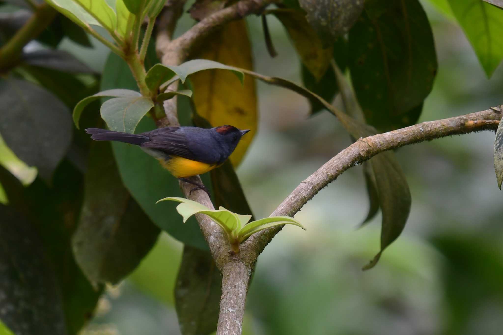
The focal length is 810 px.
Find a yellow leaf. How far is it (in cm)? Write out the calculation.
Pixel: (226, 85)
Edges: (223, 27), (234, 165)
Size in the image = √((234 − 223)² + (165 − 27)²) = 138 px
Physical size ≈ 12.4 cm
Distance from the camera = focal length × physical size / size in the image = 810 × 12.4 / 138 = 72.8 cm
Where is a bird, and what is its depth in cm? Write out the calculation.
Pixel: (182, 147)
Edges: (87, 132), (233, 150)
Size in the image = √((233 − 87)² + (150 − 132)²) = 147 px
Physical size ≈ 12.3 cm
Distance from the camera = focal length × physical size / size in the image = 810 × 12.3 / 147 = 67.8 cm
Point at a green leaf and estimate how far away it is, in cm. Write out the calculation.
Pixel: (109, 222)
Edges: (102, 142), (115, 283)
Size in the image = √((115 − 102)² + (283 − 142)²) = 142 px
Physical size ≈ 12.0 cm
Distance from the camera = focal length × physical size / size in the image = 810 × 12.0 / 142 = 68.5 cm
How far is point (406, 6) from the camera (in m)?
0.669
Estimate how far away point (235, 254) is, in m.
0.472
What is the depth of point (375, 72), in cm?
69.5
